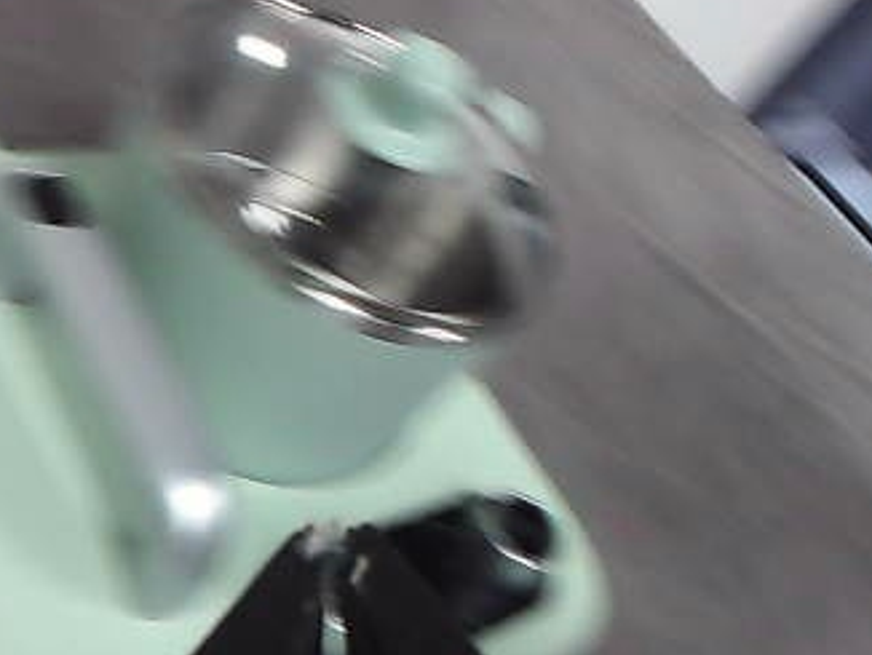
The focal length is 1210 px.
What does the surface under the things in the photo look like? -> Greyish-brown, wood-look tabletop
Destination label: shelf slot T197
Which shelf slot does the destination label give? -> The label gives shelf slot T197.
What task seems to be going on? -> Handling a pot with a clear lid
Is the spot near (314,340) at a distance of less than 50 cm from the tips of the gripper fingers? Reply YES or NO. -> YES.
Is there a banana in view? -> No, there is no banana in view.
